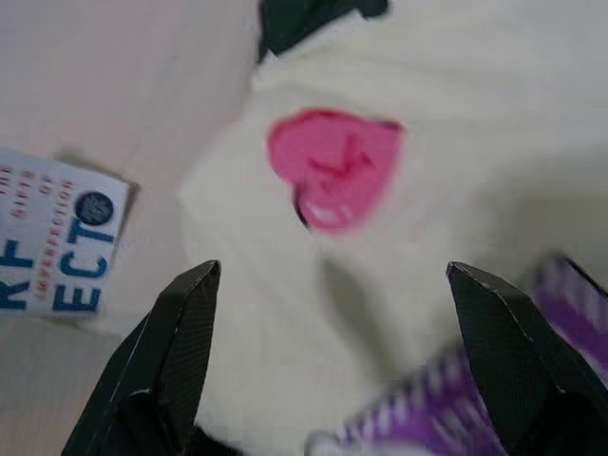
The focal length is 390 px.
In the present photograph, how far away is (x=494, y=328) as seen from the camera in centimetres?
8.6

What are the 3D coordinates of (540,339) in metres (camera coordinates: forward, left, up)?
(0.074, -0.046, -0.022)

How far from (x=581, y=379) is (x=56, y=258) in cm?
34.0

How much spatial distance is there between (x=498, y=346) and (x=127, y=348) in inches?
3.01

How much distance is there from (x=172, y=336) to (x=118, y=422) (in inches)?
0.66

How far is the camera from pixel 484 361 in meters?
0.090

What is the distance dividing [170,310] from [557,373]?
0.242 ft

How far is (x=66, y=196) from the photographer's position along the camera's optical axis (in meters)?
0.314

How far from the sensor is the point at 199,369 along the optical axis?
85 millimetres

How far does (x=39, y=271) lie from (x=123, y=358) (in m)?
0.296

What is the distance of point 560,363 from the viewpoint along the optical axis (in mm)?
70

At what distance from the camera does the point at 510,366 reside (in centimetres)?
7.9

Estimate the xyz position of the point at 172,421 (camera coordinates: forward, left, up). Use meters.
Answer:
(0.071, 0.024, -0.037)

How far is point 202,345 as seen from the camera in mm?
90

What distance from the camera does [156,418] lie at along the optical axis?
0.226 ft

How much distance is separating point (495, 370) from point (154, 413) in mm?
71

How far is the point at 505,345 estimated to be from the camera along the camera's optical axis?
0.081 m

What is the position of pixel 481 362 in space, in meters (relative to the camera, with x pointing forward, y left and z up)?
(0.092, -0.042, -0.033)
